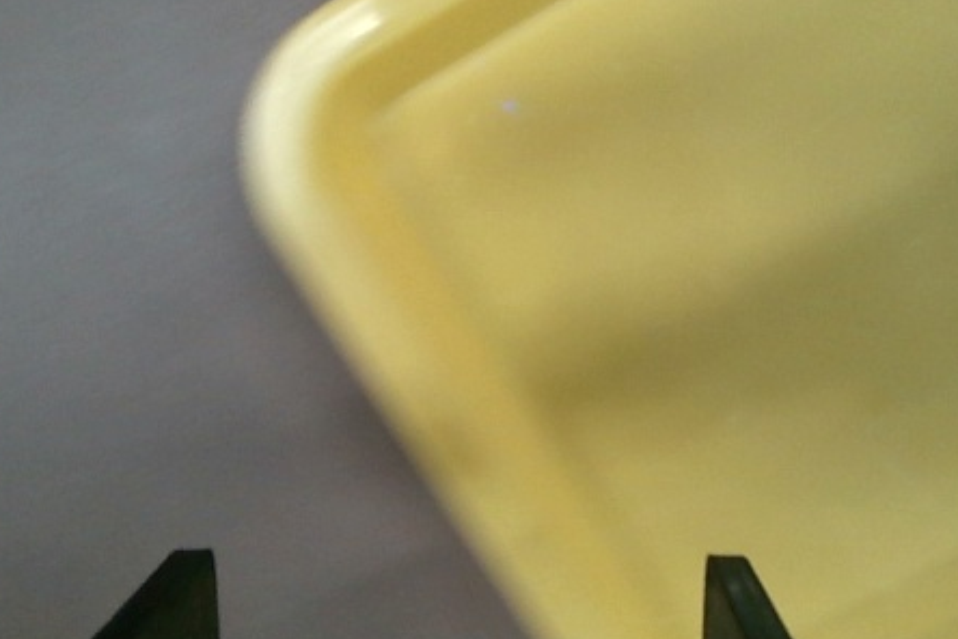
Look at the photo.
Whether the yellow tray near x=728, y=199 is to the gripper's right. Yes.
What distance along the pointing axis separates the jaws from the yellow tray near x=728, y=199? 6.8 centimetres in the pointing direction.
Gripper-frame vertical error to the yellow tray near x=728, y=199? Move 7.2 centimetres up.
